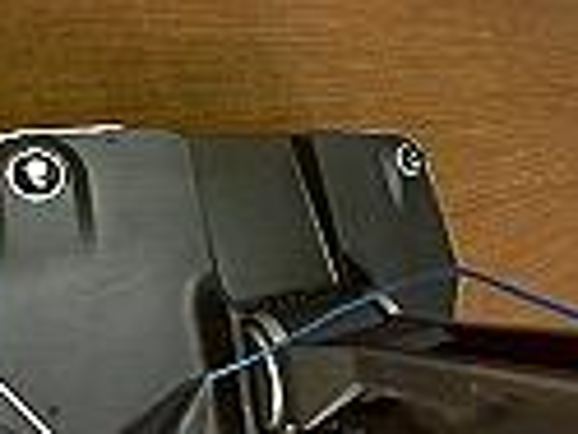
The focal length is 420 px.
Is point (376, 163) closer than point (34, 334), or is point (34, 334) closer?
point (34, 334)

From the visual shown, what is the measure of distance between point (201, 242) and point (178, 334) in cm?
10.8

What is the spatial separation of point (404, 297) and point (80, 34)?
0.66 metres

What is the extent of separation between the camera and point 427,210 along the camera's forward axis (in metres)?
0.71

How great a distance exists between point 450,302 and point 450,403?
1.457ft

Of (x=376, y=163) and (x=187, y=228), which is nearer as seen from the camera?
(x=187, y=228)

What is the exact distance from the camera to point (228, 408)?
0.45 m

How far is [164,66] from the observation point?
724 millimetres

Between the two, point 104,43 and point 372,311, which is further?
point 104,43

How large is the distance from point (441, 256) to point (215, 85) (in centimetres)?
47.3

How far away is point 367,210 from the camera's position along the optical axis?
636mm

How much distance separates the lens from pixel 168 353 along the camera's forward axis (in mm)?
443

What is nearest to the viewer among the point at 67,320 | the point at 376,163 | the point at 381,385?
the point at 381,385

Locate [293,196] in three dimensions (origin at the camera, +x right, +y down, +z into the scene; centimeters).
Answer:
(0.6, -3.1, 62.5)

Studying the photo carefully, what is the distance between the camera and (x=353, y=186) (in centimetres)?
63.7

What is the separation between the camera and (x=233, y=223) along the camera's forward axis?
559 mm

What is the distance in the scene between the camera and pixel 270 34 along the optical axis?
2.673 feet

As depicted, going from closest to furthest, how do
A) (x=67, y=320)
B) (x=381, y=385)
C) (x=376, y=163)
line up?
(x=381, y=385), (x=67, y=320), (x=376, y=163)

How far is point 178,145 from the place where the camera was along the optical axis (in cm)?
51.9

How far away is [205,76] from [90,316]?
461mm

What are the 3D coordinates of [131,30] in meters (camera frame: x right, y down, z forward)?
(-0.280, -0.333, 0.735)

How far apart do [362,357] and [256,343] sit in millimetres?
135

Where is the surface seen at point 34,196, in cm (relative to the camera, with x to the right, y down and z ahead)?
(-26.0, -2.1, 41.9)
